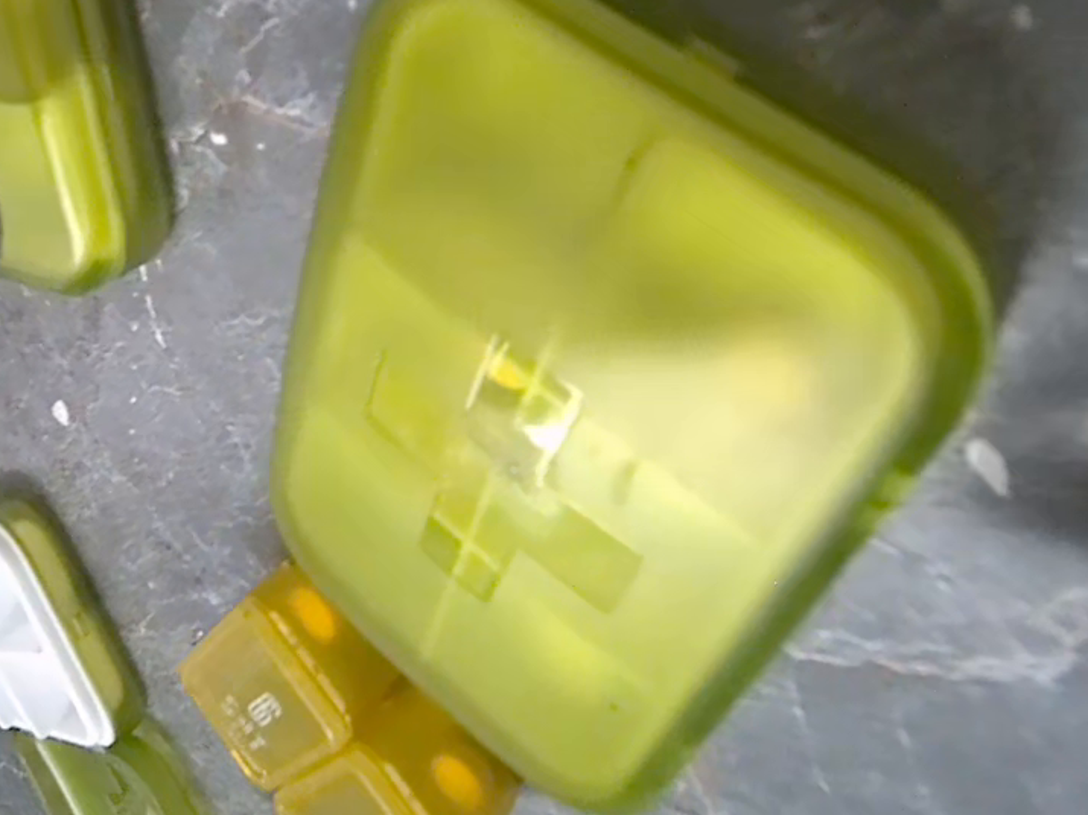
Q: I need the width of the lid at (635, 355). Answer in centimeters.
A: ~6.9 cm
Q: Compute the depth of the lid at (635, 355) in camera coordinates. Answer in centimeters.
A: ~10.4 cm
